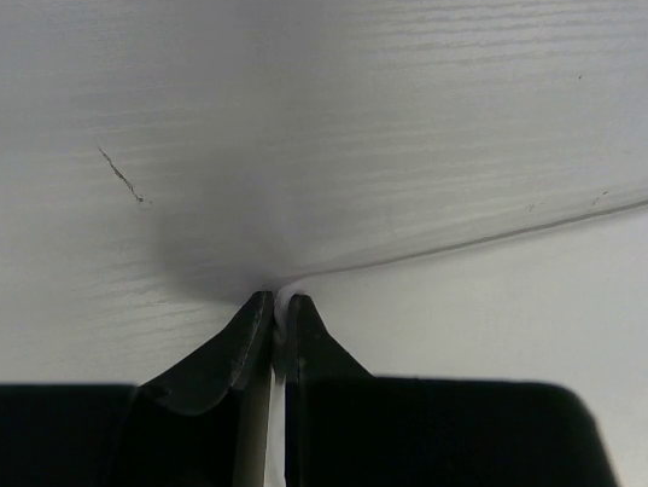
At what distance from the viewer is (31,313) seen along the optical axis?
0.434 ft

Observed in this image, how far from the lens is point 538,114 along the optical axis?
137mm

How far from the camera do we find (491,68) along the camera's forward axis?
0.418 ft

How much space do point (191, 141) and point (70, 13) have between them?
0.038 metres

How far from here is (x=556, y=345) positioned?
0.607 feet

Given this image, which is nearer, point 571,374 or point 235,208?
point 235,208

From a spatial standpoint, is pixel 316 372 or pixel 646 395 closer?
pixel 316 372

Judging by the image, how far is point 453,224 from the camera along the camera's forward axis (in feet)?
0.487

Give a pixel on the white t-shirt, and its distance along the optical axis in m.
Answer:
(518, 352), 0.182 m

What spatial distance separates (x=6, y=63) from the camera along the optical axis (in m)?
0.102

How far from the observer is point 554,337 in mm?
183

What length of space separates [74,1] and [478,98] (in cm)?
10.2

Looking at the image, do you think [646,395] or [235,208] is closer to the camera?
[235,208]

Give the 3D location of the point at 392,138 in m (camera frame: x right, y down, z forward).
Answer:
(0.019, -0.029, 0.131)

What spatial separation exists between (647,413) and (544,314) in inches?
3.68

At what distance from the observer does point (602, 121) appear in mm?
142

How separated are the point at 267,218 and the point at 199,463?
0.084m

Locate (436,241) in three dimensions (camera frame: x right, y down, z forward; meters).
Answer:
(0.035, -0.001, 0.150)
